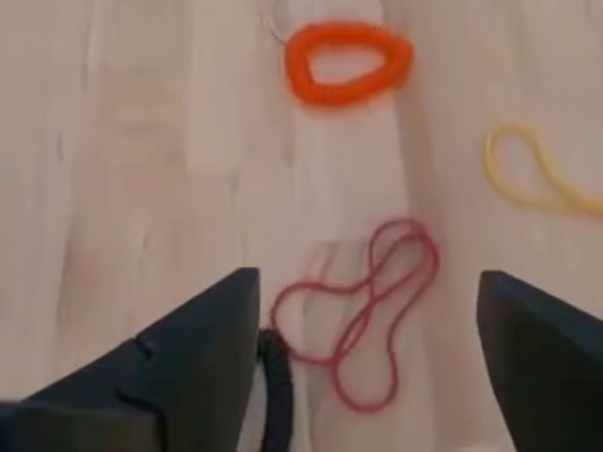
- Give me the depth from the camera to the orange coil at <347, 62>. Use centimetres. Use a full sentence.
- In camera coordinates, the orange coil at <347, 62> has a depth of 26.1 centimetres.
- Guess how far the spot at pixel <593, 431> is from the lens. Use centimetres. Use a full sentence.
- Seen from the camera, the spot at pixel <593, 431> lies at a depth of 6.9 centimetres.
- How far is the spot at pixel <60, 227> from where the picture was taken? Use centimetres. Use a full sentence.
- From the viewpoint of this photo, the spot at pixel <60, 227> is 23.1 centimetres away.
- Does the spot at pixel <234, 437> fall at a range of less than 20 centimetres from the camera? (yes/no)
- Yes
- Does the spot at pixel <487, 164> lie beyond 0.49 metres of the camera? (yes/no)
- No
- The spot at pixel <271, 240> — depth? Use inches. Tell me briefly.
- The spot at pixel <271, 240> sits 9.1 inches from the camera.
